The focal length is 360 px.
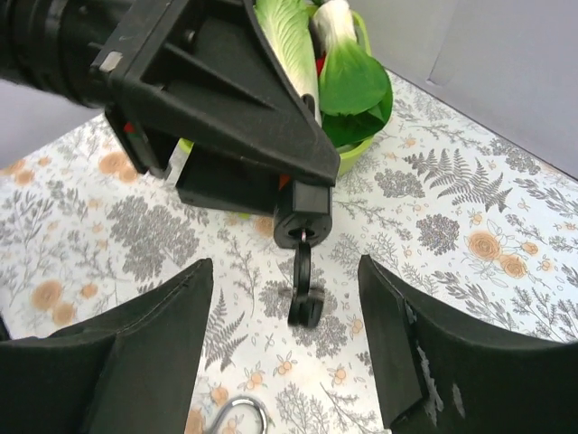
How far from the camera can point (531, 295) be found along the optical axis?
0.426 m

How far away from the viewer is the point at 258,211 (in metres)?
0.184

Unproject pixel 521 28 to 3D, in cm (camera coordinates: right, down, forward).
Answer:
(30.7, -25.4, 46.3)

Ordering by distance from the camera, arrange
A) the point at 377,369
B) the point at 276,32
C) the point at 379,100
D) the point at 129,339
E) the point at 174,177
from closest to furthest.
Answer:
the point at 129,339, the point at 377,369, the point at 379,100, the point at 276,32, the point at 174,177

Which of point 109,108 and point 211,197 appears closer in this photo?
point 109,108

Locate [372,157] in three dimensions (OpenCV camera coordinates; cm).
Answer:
(12.7, -9.7, 54.4)

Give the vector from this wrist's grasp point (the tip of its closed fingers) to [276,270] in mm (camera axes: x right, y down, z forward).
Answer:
(-15, 45, 309)

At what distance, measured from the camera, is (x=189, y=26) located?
14.0 cm

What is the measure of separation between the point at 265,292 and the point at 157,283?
0.141 m

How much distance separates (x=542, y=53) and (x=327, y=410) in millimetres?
520

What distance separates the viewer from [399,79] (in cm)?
63.1

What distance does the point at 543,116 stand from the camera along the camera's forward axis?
50.8 centimetres

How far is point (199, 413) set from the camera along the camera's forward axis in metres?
0.381

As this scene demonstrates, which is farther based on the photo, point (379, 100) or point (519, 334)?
point (379, 100)

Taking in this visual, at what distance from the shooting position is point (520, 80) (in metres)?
0.502

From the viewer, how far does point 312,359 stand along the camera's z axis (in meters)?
0.403

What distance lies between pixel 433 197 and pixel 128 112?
0.457 metres

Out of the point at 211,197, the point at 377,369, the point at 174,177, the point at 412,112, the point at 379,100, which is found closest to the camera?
the point at 377,369

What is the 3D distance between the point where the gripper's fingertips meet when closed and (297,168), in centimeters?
4.2

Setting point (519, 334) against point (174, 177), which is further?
point (174, 177)

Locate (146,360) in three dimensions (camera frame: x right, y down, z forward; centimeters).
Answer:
(-3.3, 3.2, 8.2)

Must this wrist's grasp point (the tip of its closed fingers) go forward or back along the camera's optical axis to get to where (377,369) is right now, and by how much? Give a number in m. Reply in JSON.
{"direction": "back", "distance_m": 0.028}

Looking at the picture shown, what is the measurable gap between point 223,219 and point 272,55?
1.219ft

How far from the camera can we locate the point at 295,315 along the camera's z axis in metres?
0.150

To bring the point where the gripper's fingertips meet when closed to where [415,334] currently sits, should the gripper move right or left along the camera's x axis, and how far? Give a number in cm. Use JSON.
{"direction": "right", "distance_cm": 3.2}

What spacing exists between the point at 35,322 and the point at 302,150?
46.8 centimetres
